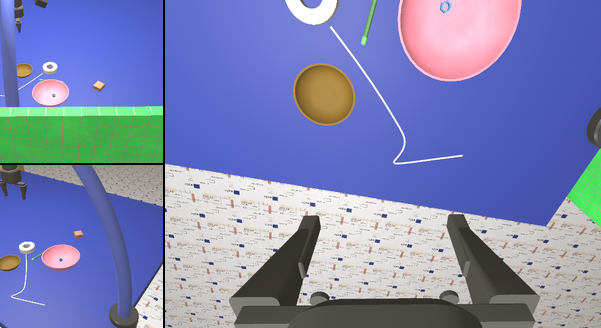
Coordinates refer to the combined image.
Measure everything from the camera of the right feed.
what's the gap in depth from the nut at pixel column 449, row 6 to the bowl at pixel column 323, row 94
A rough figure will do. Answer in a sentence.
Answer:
The bowl at pixel column 323, row 94 is farther by 6 cm.
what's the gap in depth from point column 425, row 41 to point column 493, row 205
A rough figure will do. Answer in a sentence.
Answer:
Point column 493, row 205 is farther by 15 cm.
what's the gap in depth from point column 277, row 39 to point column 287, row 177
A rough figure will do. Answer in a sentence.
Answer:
Point column 287, row 177 is farther by 11 cm.
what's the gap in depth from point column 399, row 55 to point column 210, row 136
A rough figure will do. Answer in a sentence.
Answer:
Point column 210, row 136 is farther by 6 cm.
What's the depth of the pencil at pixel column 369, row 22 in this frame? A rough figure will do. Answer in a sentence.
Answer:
The depth is 34 cm.
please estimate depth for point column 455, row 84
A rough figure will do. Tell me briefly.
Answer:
Depth: 38 cm.
